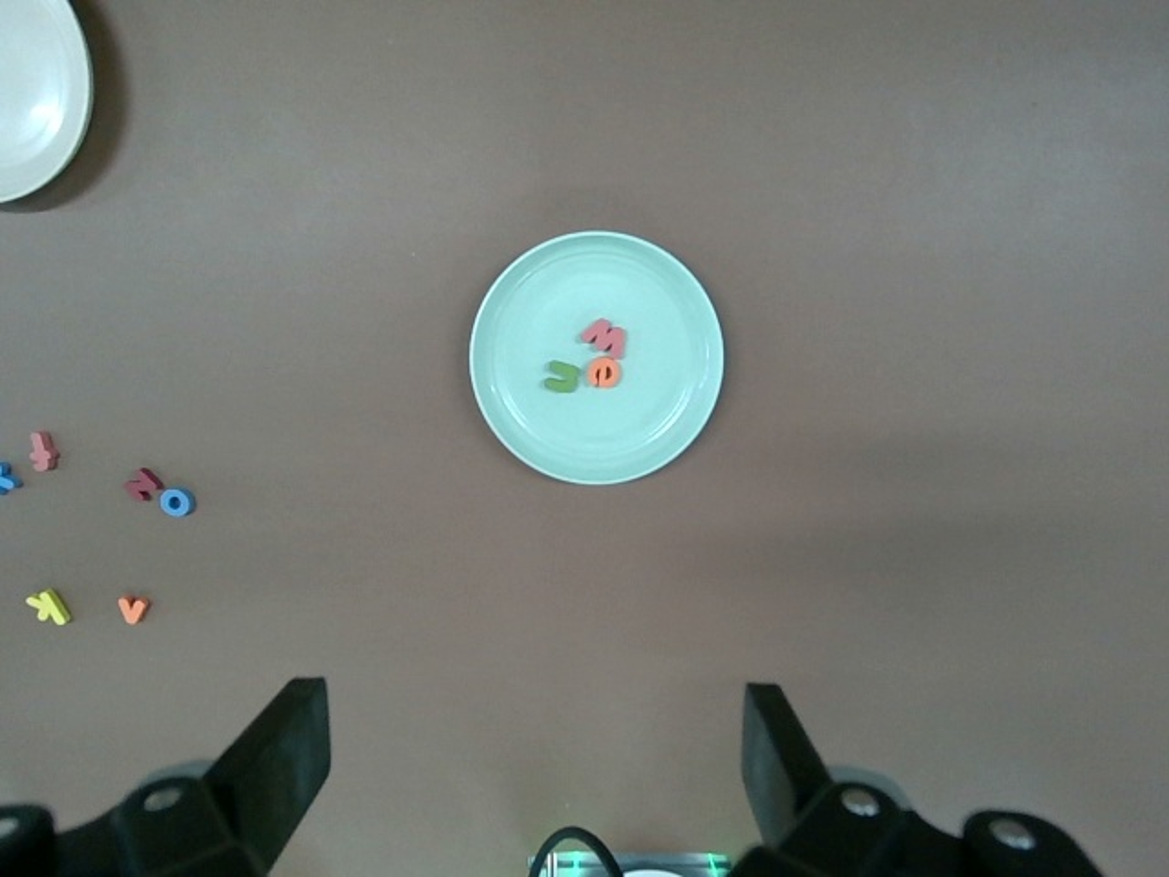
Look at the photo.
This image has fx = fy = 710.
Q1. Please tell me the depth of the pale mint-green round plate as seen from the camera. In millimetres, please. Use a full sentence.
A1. Judging by eye, the pale mint-green round plate is 587 mm from the camera.

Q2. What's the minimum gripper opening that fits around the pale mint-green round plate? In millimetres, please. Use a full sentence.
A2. The physical width of the pale mint-green round plate comes out to 198 mm.

